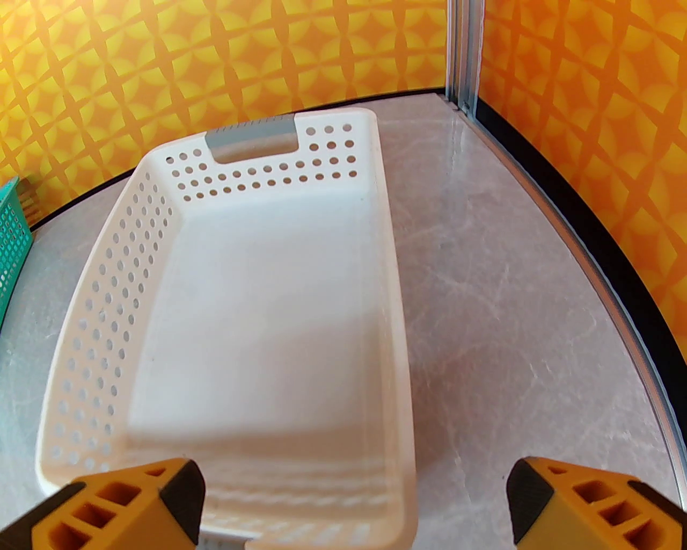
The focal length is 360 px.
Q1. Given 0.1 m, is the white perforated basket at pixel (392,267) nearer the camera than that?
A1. No.

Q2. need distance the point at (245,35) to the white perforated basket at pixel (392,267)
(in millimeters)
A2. About 375 mm.

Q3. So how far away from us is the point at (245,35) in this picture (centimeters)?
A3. About 33.3 cm.

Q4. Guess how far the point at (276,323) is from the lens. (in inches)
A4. About 9.8 in.

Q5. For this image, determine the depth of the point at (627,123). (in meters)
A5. About 0.204 m.

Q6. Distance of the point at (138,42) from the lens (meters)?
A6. About 0.289 m.

